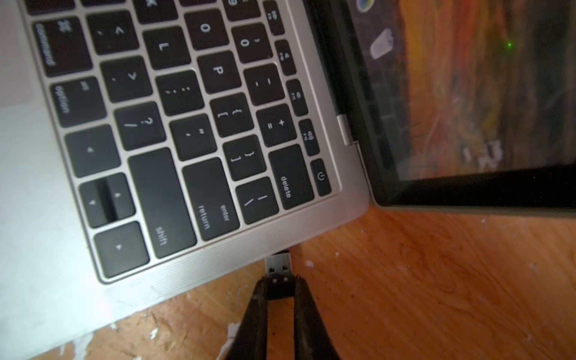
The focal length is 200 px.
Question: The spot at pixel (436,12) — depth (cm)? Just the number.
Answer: 6.4

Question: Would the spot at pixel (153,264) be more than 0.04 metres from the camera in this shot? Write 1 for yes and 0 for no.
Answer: 1

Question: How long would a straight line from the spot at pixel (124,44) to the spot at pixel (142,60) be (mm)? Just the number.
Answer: 9

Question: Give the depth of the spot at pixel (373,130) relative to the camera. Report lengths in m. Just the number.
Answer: 0.093

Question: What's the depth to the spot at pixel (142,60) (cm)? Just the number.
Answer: 8.3

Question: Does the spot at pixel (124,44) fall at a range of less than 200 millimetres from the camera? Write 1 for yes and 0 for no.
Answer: 1

